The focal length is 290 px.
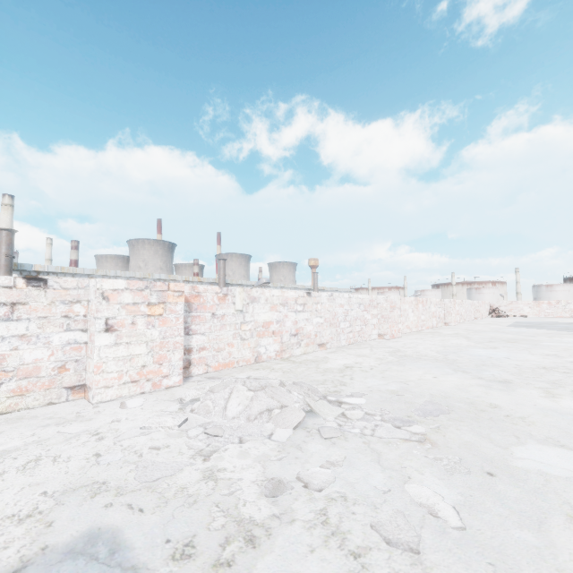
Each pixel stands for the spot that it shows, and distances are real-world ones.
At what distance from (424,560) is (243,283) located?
27256 millimetres

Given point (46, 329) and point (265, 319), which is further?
point (265, 319)

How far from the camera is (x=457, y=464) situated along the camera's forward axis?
43.1 inches

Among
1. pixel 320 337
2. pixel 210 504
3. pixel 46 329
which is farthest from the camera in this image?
pixel 320 337

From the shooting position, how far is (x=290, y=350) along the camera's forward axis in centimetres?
348

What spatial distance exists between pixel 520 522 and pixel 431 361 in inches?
98.7

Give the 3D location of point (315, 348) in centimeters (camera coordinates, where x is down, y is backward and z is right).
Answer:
(84, -385, 39)

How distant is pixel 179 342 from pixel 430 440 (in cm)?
178

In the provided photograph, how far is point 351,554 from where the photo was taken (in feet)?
2.30

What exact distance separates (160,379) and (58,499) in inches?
48.1

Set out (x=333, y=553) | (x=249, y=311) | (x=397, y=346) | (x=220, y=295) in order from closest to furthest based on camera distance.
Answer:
(x=333, y=553) → (x=220, y=295) → (x=249, y=311) → (x=397, y=346)

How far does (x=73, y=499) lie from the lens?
91 cm

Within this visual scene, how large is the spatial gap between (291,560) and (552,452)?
1187 mm

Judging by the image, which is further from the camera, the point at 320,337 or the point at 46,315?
the point at 320,337

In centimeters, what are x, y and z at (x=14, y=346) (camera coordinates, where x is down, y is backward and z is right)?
(35, -170, -161)

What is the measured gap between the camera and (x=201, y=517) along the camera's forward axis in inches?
32.7

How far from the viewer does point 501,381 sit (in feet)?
7.43

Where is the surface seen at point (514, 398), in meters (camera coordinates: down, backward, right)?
(0.73, -1.85, 1.47)

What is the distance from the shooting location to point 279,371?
271 cm

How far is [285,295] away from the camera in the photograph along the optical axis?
3.46 metres

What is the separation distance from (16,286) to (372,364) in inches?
115

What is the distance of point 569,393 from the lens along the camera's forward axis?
1953 millimetres

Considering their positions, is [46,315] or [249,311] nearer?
[46,315]
